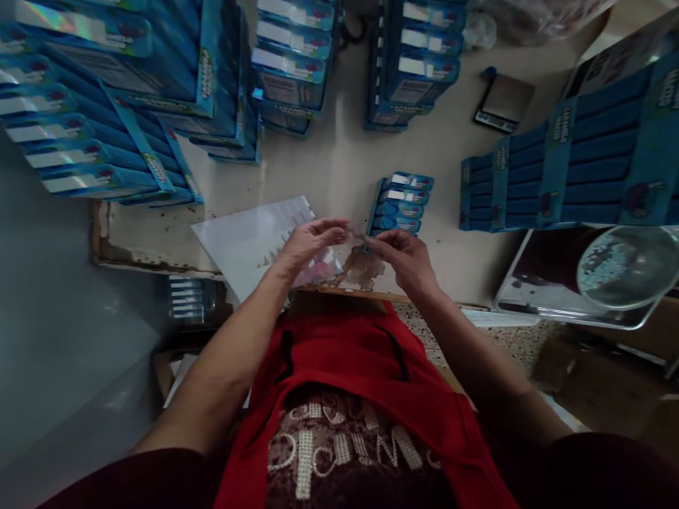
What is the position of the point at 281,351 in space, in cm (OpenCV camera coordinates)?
(-11.8, 26.6, 46.9)

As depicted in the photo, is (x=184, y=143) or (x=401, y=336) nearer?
(x=184, y=143)

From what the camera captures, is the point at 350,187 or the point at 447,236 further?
the point at 447,236

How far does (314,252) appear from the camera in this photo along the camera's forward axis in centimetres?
36.3

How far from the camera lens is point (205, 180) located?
0.464m

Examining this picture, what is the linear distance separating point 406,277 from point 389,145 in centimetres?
39.7

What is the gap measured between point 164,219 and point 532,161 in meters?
0.710

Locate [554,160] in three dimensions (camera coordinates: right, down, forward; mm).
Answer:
(304, -175, 294)

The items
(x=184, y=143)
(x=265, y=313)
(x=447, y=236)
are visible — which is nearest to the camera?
(x=265, y=313)

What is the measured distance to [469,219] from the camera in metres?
0.505

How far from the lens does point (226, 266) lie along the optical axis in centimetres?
51.6

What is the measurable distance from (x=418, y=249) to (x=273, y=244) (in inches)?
12.79

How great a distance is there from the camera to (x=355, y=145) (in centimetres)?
46.4

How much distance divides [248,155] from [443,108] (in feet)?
1.387

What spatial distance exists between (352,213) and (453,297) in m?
0.413

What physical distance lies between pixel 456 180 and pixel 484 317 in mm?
1177

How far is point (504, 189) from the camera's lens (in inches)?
15.35

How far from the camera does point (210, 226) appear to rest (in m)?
0.497

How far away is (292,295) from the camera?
0.956 metres

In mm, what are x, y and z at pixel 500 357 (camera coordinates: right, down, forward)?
(214, 182, 286)

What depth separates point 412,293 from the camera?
12.03 inches

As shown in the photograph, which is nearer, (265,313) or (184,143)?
(265,313)

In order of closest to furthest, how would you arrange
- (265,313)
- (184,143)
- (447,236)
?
(265,313) < (184,143) < (447,236)
